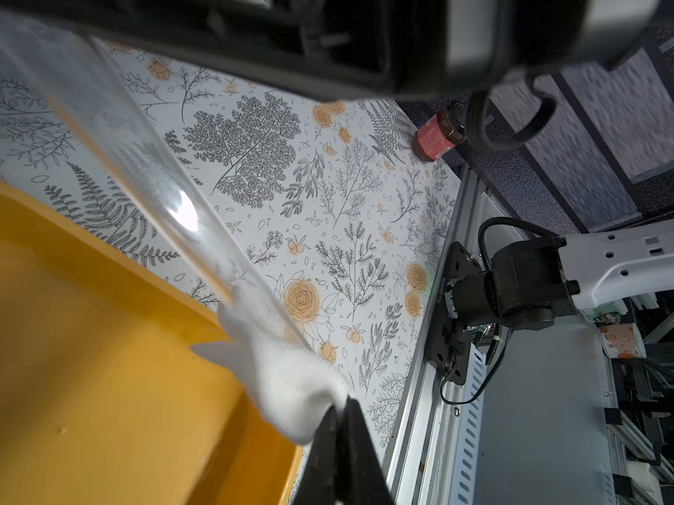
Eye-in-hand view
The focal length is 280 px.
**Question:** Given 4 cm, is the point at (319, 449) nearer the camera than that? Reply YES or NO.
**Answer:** NO

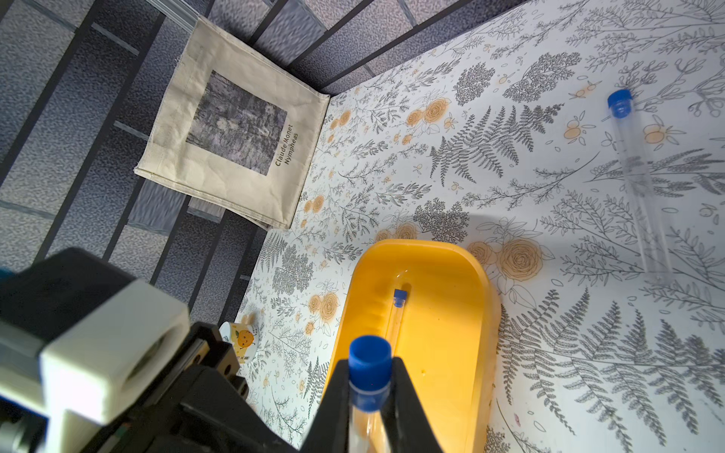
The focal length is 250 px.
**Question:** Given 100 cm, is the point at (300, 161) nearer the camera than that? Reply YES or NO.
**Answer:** YES

